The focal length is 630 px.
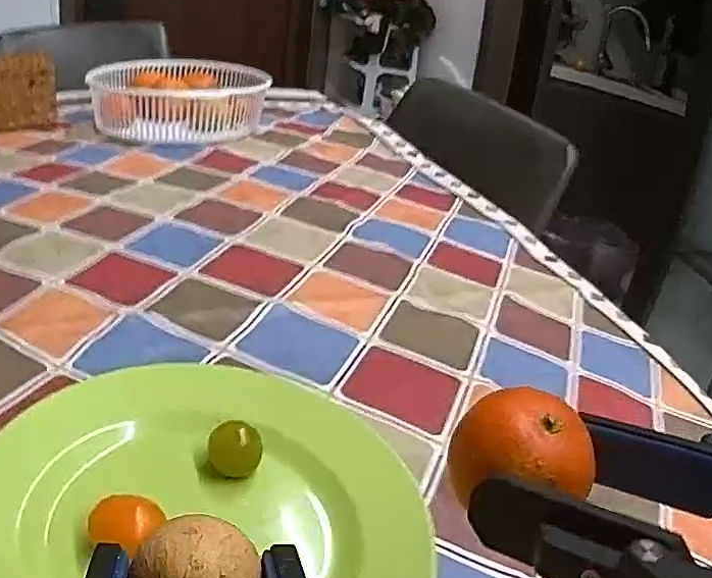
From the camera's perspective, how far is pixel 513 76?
6.427 feet

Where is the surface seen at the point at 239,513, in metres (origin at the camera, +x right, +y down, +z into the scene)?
(-0.053, 0.105, 0.277)

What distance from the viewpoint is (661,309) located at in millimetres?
1498

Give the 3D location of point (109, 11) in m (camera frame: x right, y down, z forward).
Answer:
(-0.827, -1.063, 2.038)

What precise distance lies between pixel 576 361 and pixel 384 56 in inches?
72.29

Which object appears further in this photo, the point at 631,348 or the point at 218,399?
the point at 631,348

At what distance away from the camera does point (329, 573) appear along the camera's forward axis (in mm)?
256

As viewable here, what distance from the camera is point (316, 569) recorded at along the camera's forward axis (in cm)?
25.8

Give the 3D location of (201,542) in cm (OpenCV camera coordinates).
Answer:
(-2.5, 4.3, 9.7)

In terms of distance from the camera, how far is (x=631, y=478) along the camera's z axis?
157mm

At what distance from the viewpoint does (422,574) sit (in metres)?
0.250

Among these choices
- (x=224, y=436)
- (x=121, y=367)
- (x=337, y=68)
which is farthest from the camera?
(x=337, y=68)

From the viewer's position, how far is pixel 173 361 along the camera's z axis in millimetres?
374

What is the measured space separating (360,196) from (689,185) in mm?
1051

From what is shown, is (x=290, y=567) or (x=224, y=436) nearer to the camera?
(x=290, y=567)

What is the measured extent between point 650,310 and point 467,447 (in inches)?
61.20

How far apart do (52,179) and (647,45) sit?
2953mm

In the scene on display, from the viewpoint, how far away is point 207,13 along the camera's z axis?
2.204 meters

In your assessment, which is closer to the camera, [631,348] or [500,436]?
[500,436]

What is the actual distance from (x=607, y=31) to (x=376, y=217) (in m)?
2.594

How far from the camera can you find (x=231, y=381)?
13.39 inches

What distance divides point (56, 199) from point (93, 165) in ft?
0.365

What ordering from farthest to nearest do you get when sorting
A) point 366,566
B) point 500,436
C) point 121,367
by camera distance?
point 121,367
point 366,566
point 500,436
